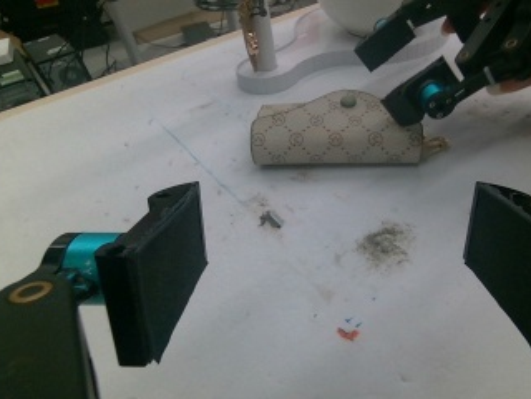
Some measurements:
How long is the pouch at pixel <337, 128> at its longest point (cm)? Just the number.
10.7

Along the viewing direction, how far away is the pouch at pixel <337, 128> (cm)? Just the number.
22.5

